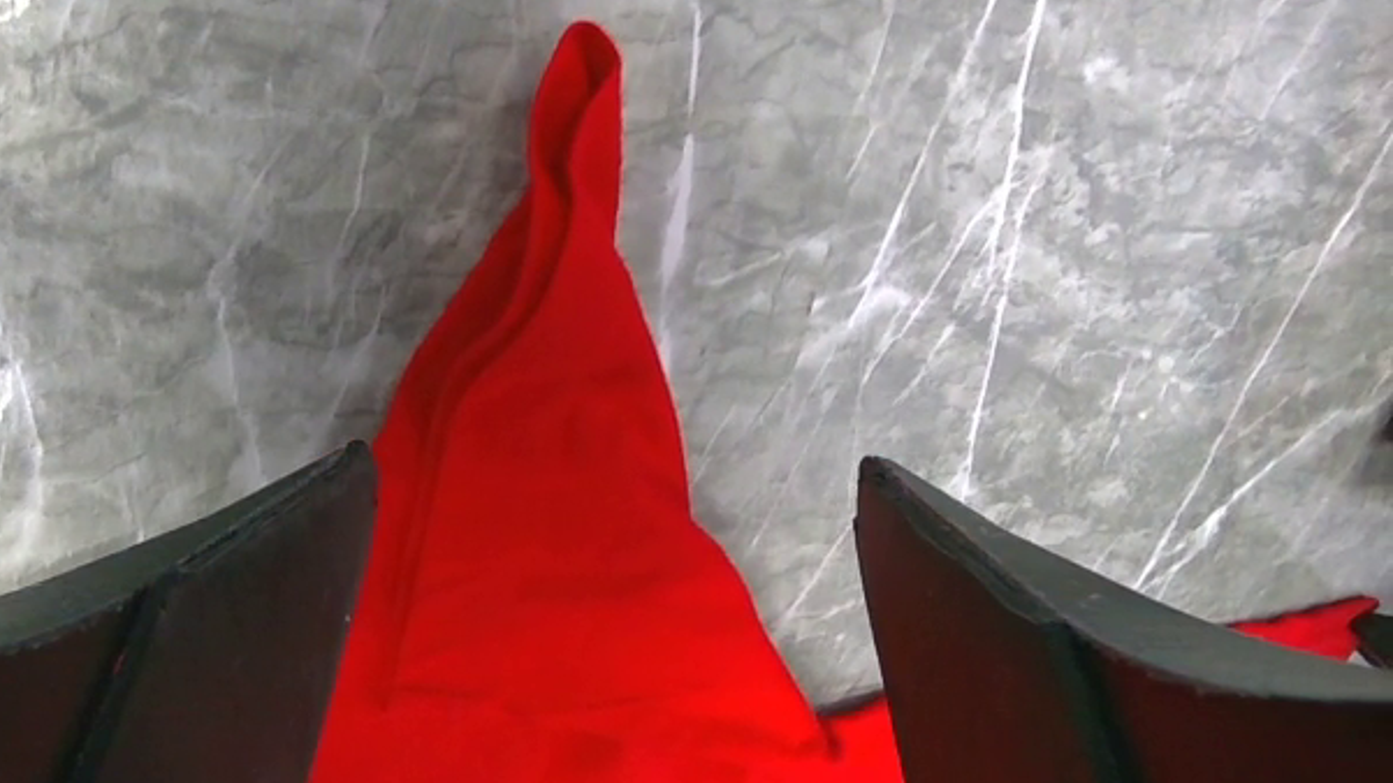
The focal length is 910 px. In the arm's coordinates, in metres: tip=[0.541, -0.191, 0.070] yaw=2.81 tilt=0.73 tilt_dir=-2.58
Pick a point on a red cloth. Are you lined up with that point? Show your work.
Red cloth: at (571, 728)
Going straight down, the gripper lands at: (527, 398)
Gap right in the picture ≈ 0.012 m
Gap up in the picture ≈ -0.095 m
Picture right, in the arm's axes = (cos(yaw), sin(yaw)) = (cos(2.81), sin(2.81)) = (-0.946, 0.326)
Picture up, in the arm's axes = (-sin(yaw), cos(yaw)) = (-0.326, -0.946)
Move = gap right * picture right + gap up * picture up = 0.012 * (-0.946, 0.326) + (-0.095) * (-0.326, -0.946) = (0.020, 0.094) m
New position = tip + move = (0.541, -0.191) + (0.020, 0.094) = (0.561, -0.097) m
Length of the move = sqrt(0.020^2 + 0.094^2) = 0.096 m
Lined up (within 0.02 m)? 0.096 >= 0.02, so no
